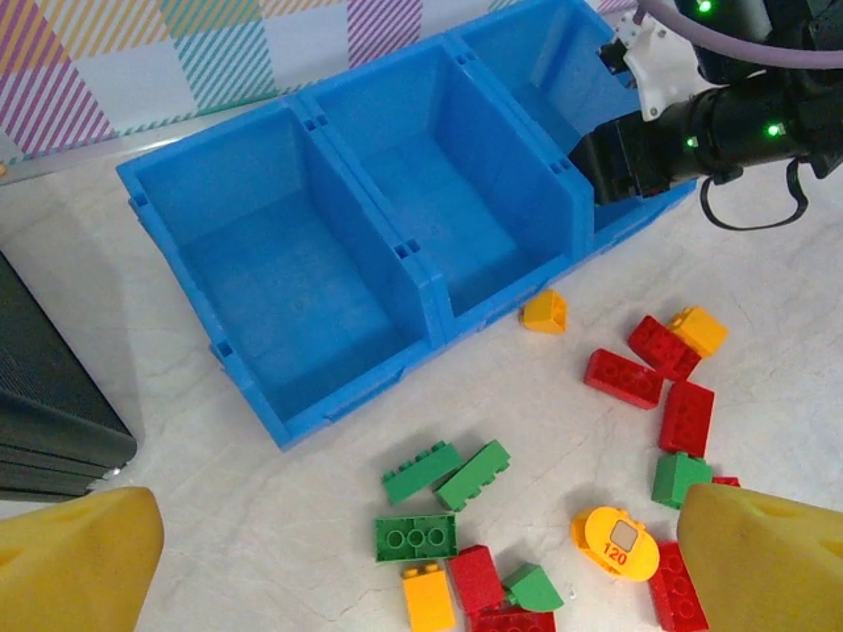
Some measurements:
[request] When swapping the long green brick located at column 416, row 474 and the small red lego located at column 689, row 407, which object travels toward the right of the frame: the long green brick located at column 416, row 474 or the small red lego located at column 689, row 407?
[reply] the long green brick
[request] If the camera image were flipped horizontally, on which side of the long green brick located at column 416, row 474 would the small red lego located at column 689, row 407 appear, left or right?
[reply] left
